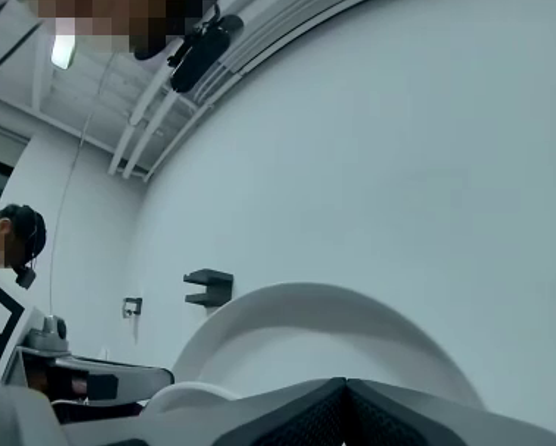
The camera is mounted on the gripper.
How far off is the lid seen at x=310, y=308 from whoever took this picture?
Answer:
Roughly 180 mm from the viewpoint.
Which one is more in the foreground, the surface at x=525, y=234 or the surface at x=505, y=185?
Answer:
Should be the surface at x=525, y=234.
quick check: the surface at x=210, y=88 or the surface at x=320, y=298 closer to cam?
Answer:
Should be the surface at x=320, y=298.
What distance separates the surface at x=555, y=273 from the camera?
Answer:
It's 152 mm away.
Give me the depth of the surface at x=503, y=361.
Answer:
The surface at x=503, y=361 sits about 159 mm away.
What is the depth value of the surface at x=326, y=405?
Answer:
It's about 70 mm away.
